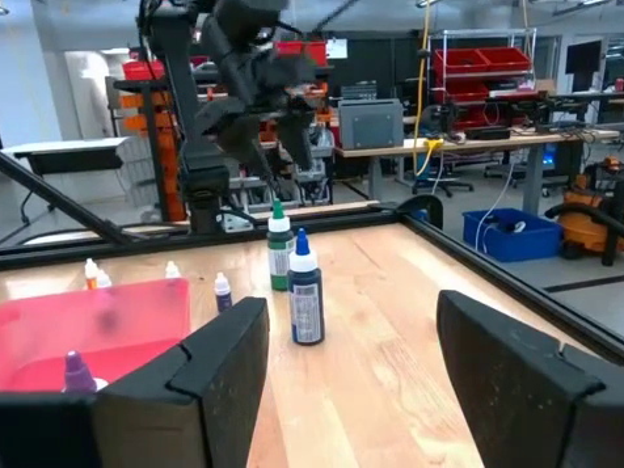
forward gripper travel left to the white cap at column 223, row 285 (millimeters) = 357
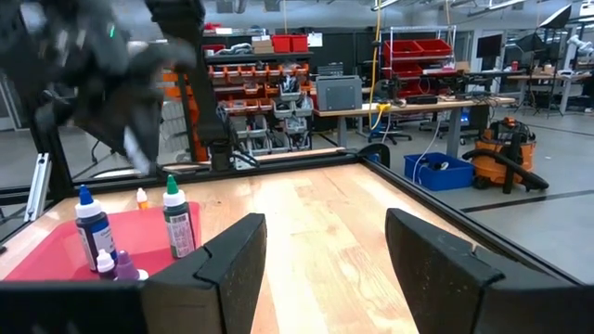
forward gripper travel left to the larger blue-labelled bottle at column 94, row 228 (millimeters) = 243
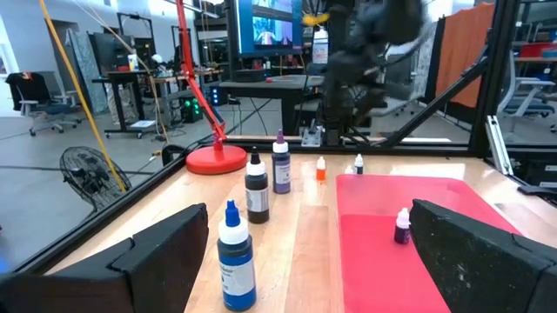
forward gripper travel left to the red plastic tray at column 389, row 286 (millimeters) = 156
